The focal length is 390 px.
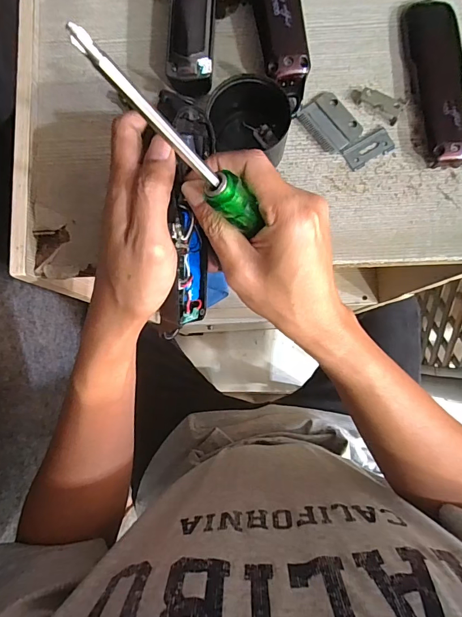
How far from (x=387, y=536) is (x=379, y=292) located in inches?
14.49

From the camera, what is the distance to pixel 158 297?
0.258m

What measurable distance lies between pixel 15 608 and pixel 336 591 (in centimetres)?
20.4

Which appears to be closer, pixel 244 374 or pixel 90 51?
pixel 90 51

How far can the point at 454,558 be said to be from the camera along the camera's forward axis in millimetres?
257

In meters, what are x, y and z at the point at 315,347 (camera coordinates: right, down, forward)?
(0.061, 0.029, 0.283)

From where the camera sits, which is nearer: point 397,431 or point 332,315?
point 332,315

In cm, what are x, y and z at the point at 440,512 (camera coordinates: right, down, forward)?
(18.0, 17.6, 33.5)

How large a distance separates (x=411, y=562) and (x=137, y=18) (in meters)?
0.465

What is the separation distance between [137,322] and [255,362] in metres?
0.937

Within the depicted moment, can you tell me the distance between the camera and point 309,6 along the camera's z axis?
0.333 m

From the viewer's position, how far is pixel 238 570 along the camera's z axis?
25.5cm

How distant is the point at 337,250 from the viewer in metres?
0.312

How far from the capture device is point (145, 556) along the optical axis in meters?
0.282

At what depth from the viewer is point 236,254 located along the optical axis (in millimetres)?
254

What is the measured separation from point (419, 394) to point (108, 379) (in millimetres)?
250

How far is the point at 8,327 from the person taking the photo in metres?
0.493

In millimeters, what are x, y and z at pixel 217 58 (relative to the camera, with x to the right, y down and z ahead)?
(-12, -211, 329)

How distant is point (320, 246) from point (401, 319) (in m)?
0.505

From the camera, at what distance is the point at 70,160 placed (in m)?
0.332

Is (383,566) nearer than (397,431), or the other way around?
(383,566)

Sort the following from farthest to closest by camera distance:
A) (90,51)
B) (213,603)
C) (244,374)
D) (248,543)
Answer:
(244,374) > (248,543) > (213,603) > (90,51)

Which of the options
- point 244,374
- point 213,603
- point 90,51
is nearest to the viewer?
point 90,51
